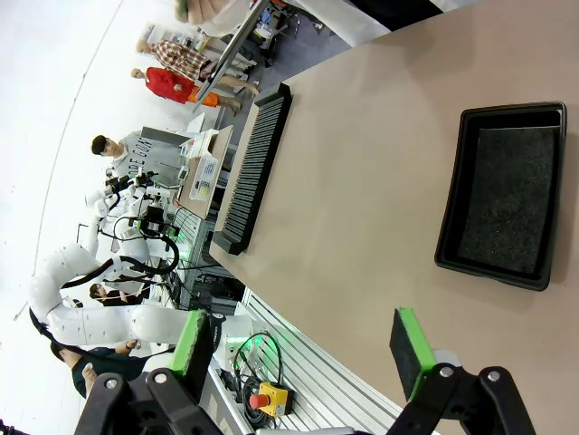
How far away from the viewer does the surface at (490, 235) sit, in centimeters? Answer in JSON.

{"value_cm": 30.3}

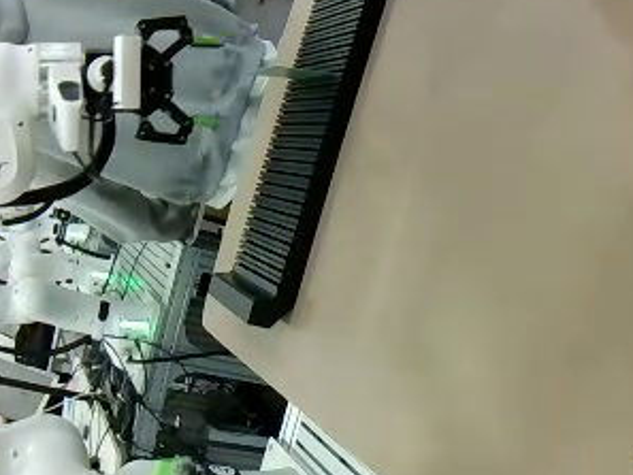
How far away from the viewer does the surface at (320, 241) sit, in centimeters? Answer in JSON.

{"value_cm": 83.7}

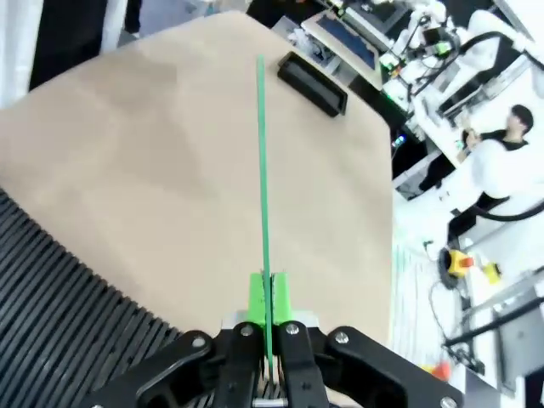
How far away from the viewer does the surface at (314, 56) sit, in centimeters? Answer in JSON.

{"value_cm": 187.7}

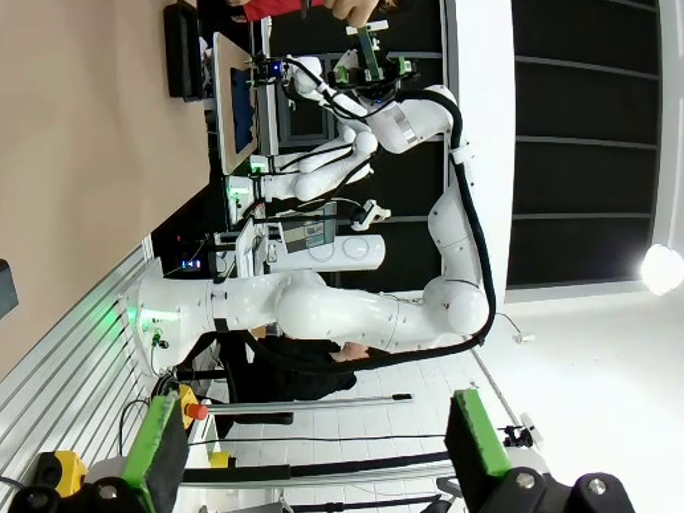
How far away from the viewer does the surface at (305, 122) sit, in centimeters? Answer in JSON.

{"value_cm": 478.6}

